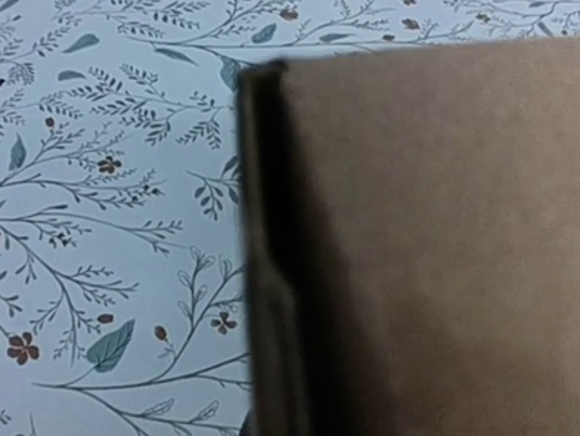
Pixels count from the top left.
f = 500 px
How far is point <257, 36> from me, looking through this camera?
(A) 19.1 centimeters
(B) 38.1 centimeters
B

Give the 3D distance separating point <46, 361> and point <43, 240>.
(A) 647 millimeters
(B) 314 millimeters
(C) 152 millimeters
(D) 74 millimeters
D

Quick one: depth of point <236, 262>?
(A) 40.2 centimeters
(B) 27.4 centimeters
B

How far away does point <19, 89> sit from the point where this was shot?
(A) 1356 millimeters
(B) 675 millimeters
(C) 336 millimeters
C

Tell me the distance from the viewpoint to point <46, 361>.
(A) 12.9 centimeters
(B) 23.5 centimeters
B

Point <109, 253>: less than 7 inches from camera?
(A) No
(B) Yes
A

